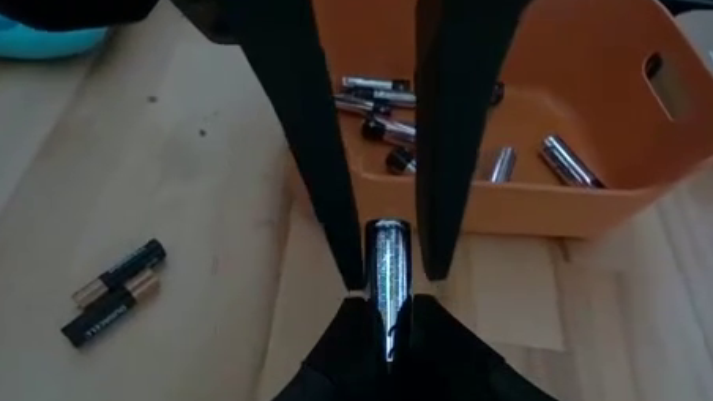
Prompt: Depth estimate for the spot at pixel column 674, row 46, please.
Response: The camera is 27.3 centimetres from the spot at pixel column 674, row 46.

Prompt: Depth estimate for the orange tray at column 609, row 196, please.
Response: The camera is 23.3 centimetres from the orange tray at column 609, row 196.

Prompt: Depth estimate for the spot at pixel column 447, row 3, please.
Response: The camera is 10.0 centimetres from the spot at pixel column 447, row 3.

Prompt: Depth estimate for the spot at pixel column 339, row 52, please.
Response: The camera is 32.0 centimetres from the spot at pixel column 339, row 52.

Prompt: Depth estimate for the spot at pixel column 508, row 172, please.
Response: The camera is 28.7 centimetres from the spot at pixel column 508, row 172.

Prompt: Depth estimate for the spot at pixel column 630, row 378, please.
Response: The camera is 23.2 centimetres from the spot at pixel column 630, row 378.

